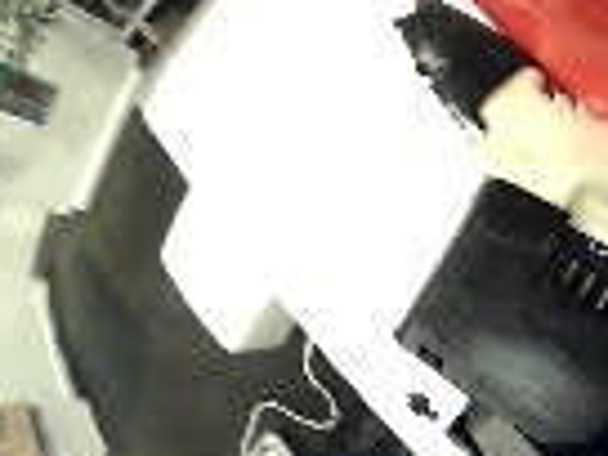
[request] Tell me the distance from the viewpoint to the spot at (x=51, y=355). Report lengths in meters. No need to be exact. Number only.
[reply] 2.6
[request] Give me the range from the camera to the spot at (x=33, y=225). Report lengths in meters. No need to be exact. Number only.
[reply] 2.9
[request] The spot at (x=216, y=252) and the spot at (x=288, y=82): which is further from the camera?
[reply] spot at (x=216, y=252)
